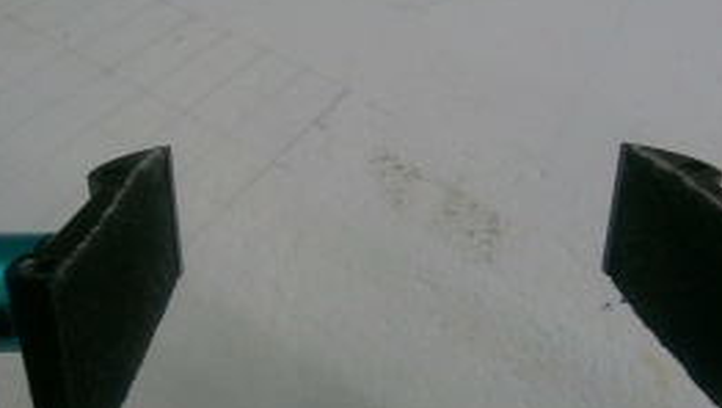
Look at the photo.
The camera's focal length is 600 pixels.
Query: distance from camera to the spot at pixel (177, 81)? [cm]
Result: Close to 21.9 cm.
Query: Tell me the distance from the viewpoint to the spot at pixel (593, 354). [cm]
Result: Somewhere near 16.7 cm.
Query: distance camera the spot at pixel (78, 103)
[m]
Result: Roughly 0.205 m from the viewpoint.
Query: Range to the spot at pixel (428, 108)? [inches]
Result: 8.8 in or so.
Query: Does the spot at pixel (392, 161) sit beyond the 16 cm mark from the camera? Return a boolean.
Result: True
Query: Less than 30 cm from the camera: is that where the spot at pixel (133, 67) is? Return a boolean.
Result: True
